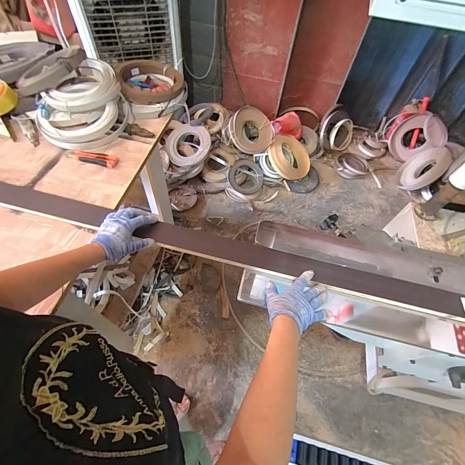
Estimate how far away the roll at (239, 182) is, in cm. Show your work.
Edge pixels: (245, 158), (245, 195)
Real size parallel to the image plane ≈ 24.0 cm
Apparent size = 195 − 158 = 37 px
Focal length ≈ 260 px
Depth = focal length × real size ÷ apparent size = 260 × 24.0 ÷ 37 = 168.6 cm
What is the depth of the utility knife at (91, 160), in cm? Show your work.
Edge pixels: (70, 152), (118, 164)
Real size parallel to the image plane ≈ 13.6 cm
Apparent size = √((118 − 70)² + (164 − 152)²) = 49 px
Depth = focal length × real size ÷ apparent size = 260 × 13.6 ÷ 49 = 72.2 cm
